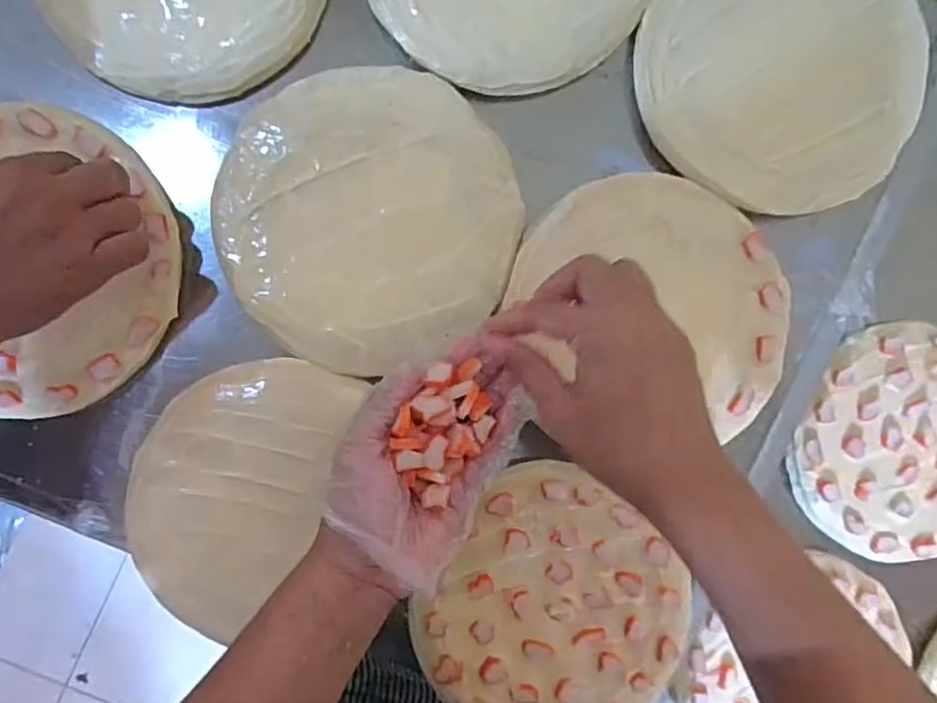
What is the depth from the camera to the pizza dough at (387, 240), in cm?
42.7
